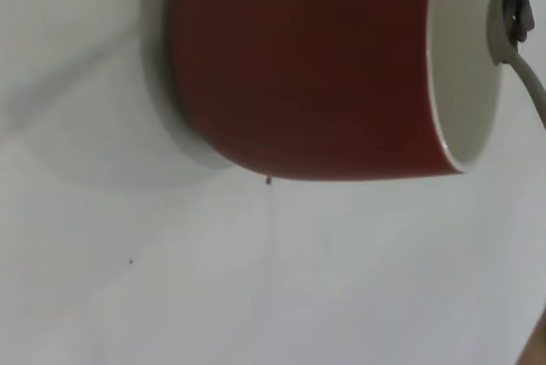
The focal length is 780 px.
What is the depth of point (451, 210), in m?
0.512
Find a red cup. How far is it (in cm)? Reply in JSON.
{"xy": [330, 60], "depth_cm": 20.7}
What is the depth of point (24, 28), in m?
0.197
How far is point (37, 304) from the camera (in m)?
0.206
